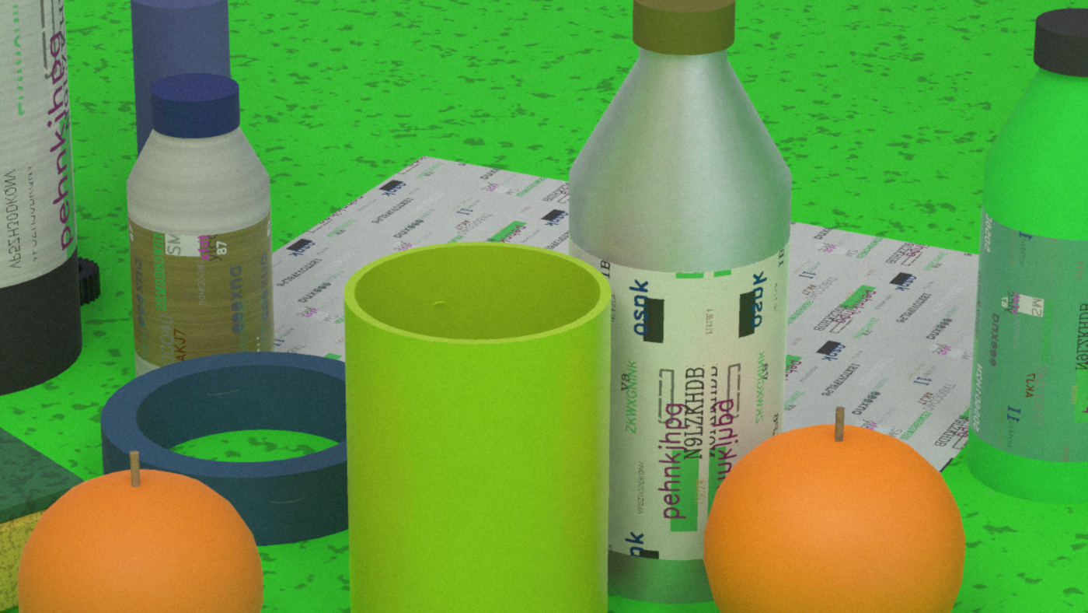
range the surface at (x=950, y=273) to the bottle at pixel (x=683, y=288): 12.1 in.
distance camera to the surface at (x=414, y=537): 36.2 in.
the surface at (x=210, y=180) compared to the surface at (x=340, y=77), nearer: The surface at (x=210, y=180).
depth to the mug at pixel (x=478, y=431): 35.5 in.
the surface at (x=950, y=273) vs the surface at (x=554, y=597) nearer camera: The surface at (x=554, y=597).
distance the surface at (x=616, y=260) to the mug at pixel (x=478, y=431): 3.0 in.
the bottle at pixel (x=683, y=288) depth estimate: 37.2 in.
